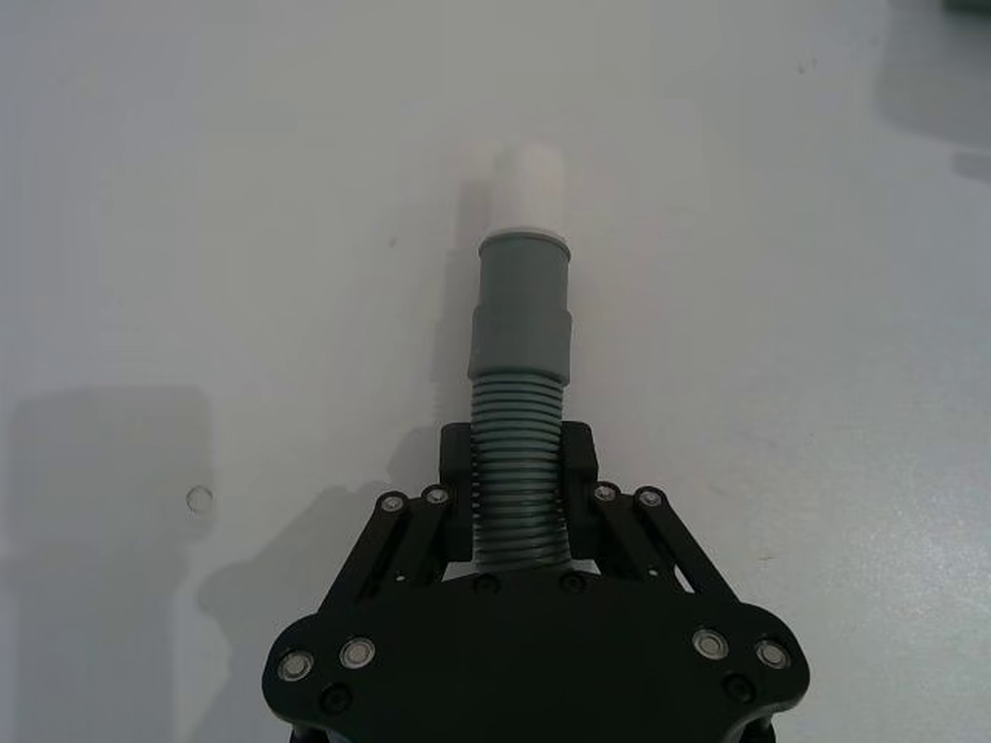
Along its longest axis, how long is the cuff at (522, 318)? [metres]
0.034 metres
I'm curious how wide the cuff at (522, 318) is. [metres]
0.023 metres
